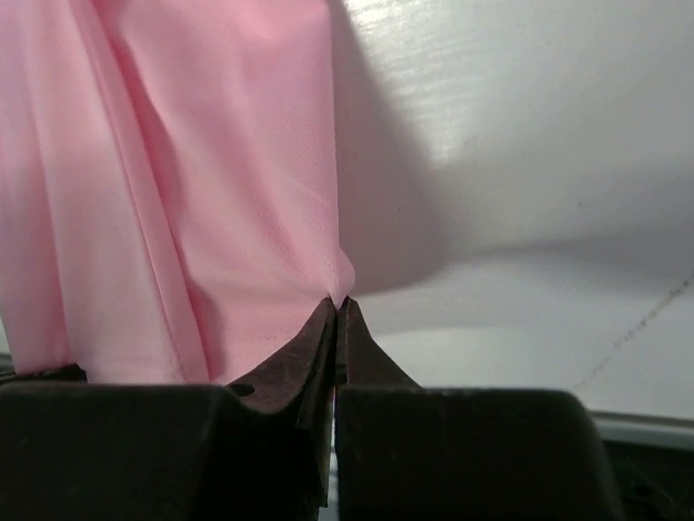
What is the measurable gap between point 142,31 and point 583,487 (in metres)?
0.206

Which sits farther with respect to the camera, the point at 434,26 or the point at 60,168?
the point at 60,168

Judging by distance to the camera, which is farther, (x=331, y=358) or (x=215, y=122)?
(x=215, y=122)

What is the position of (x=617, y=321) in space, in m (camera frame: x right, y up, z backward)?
(0.101, -0.023, -0.159)

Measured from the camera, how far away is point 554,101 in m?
0.137

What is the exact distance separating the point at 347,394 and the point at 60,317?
0.792 feet

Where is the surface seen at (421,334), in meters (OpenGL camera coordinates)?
(0.034, -0.034, -0.200)

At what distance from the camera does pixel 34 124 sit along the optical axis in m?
0.200

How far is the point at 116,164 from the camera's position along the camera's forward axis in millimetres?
191

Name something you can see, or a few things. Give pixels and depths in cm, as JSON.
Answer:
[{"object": "cloth", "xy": [191, 159], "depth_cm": 18.7}]

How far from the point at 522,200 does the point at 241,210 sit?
0.362 ft

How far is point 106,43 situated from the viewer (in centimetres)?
17.9

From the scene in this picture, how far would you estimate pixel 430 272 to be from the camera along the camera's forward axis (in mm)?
184

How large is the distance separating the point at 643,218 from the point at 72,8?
0.749 ft

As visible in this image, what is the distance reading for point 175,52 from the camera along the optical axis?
174mm

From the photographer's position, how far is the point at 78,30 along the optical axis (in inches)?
6.96

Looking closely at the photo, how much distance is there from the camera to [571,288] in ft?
0.529

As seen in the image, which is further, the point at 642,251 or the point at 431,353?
the point at 431,353
